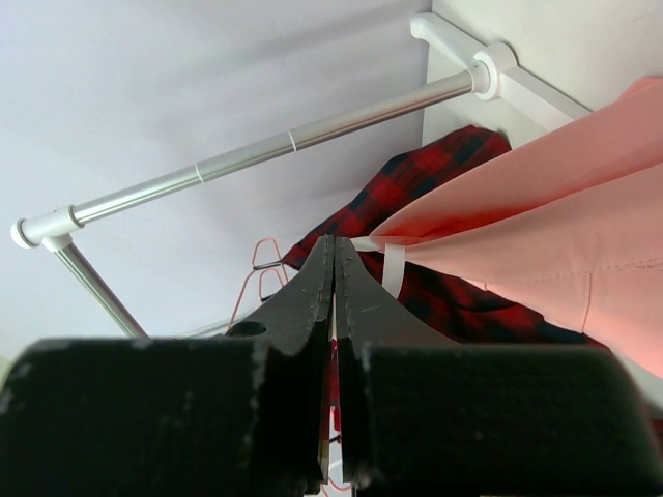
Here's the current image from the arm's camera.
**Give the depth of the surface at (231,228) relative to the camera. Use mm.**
972 mm

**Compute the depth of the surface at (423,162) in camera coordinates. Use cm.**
70.7 cm

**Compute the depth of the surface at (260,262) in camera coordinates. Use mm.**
1091 mm

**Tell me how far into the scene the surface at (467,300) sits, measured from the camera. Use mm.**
686 mm

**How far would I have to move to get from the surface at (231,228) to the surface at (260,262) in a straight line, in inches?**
6.2 in

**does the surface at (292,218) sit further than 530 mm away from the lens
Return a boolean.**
true

